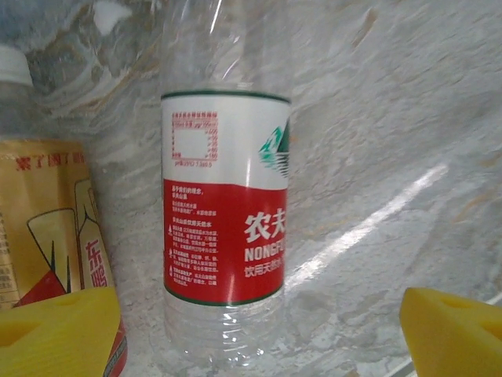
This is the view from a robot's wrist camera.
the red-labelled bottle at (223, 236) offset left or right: Left by 1.5 centimeters.
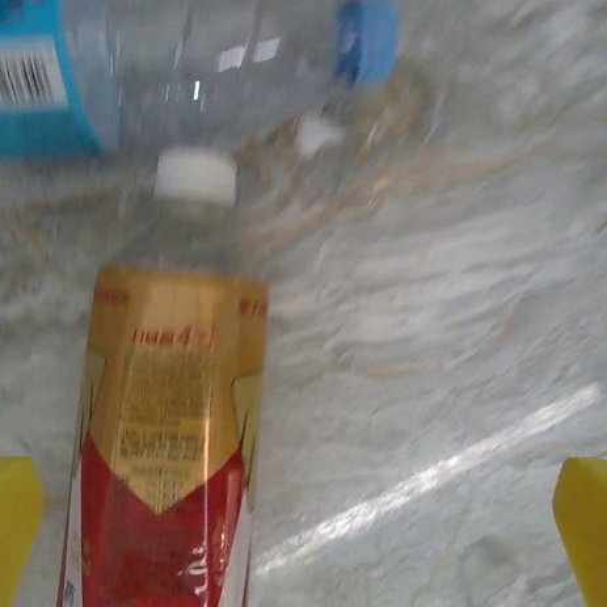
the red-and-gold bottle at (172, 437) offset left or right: Left by 4.0 centimeters.
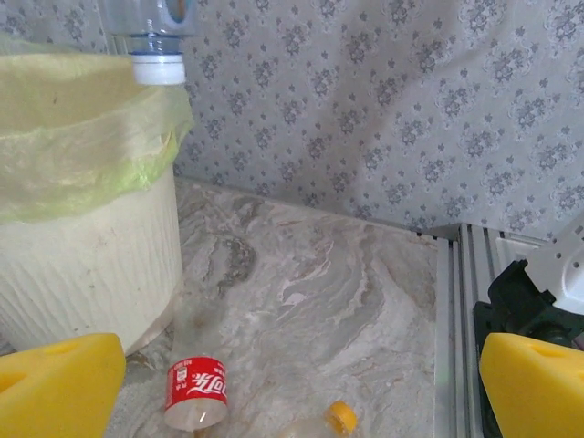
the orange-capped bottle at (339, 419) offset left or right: Right by 3.9 centimeters.
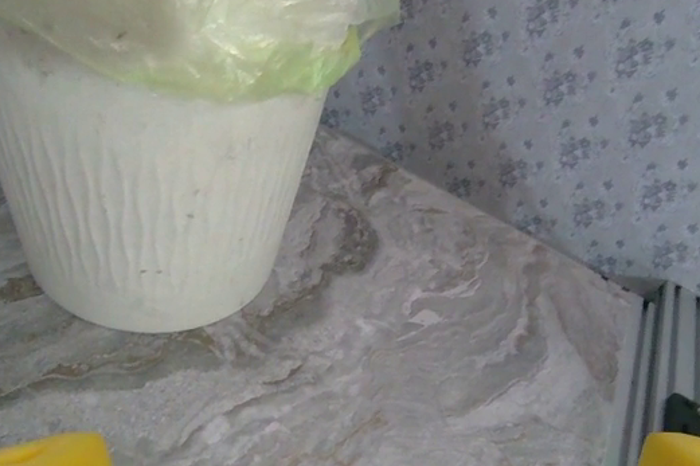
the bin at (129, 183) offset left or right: Left by 14.5 centimeters.
